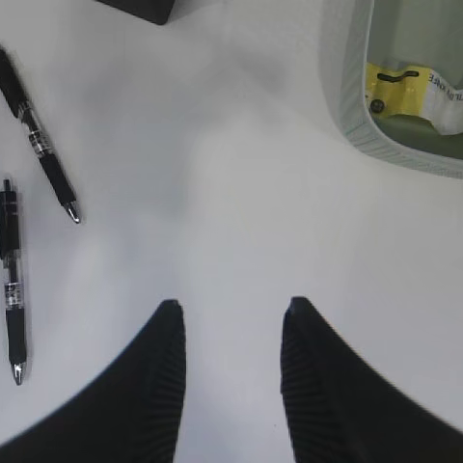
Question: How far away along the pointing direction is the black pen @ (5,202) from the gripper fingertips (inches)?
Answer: 8.7in

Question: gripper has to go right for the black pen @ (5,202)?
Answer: No

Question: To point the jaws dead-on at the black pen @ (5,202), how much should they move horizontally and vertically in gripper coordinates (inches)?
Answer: Left by 6.2in and down by 2.4in

